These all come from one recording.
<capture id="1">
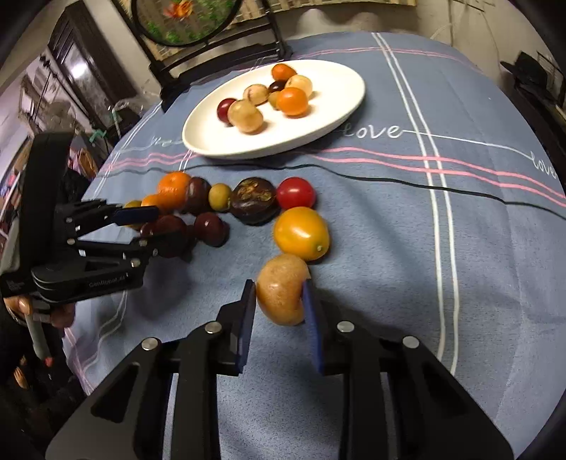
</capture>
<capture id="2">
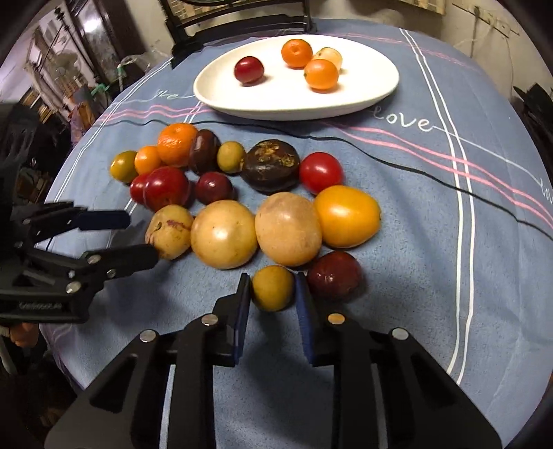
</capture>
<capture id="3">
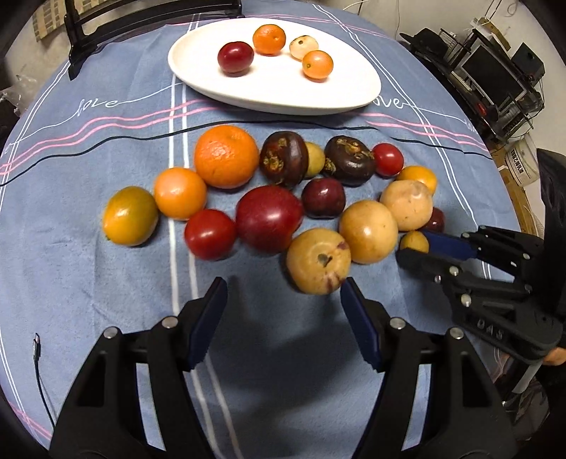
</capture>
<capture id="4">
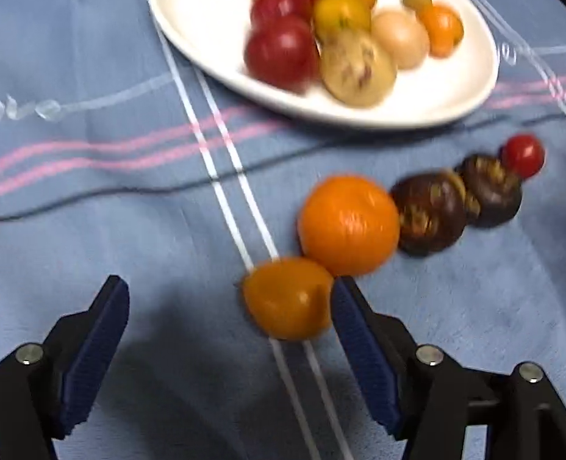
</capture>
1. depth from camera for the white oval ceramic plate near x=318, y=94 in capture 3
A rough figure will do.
about 204 millimeters
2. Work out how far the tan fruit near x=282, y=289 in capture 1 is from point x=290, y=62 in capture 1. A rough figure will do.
about 369 millimeters
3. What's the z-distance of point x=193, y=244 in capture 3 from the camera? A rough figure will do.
about 117 millimeters
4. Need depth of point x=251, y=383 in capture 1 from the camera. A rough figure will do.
about 125 millimeters
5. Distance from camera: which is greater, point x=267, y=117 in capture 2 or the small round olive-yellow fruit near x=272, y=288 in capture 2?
point x=267, y=117 in capture 2
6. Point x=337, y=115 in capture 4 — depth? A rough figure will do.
about 167 millimeters
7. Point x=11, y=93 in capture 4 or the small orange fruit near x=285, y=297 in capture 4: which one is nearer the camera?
the small orange fruit near x=285, y=297 in capture 4
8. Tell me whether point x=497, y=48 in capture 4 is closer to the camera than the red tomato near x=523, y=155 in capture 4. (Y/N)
N
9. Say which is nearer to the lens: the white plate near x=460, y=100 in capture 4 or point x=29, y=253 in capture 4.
point x=29, y=253 in capture 4
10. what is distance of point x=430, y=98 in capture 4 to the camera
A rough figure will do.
about 220 millimeters
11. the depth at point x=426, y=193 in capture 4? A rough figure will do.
about 162 millimeters
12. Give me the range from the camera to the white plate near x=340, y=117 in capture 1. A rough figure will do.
about 182 millimeters
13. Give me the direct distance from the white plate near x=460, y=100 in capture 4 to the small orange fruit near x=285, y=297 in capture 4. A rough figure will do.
about 157 millimeters
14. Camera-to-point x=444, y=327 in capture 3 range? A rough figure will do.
about 142 millimeters
